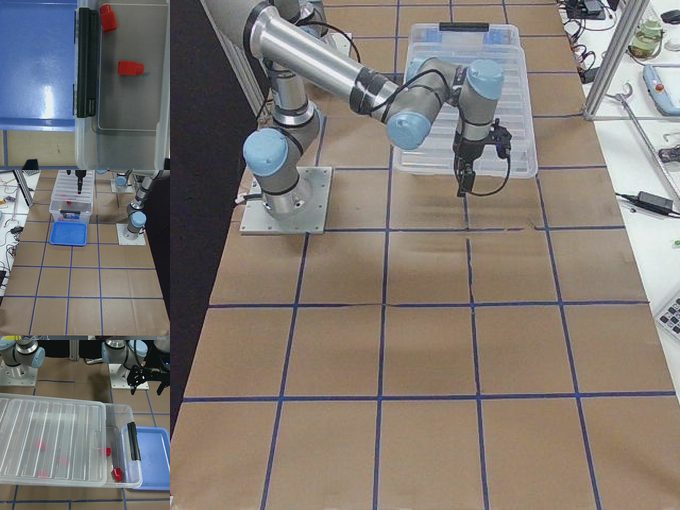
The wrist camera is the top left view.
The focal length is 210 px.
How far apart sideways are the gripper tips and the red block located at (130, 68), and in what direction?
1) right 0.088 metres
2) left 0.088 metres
1) right 0.088 metres
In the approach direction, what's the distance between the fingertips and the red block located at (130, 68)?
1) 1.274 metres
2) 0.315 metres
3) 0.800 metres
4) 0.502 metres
2) 0.315 metres
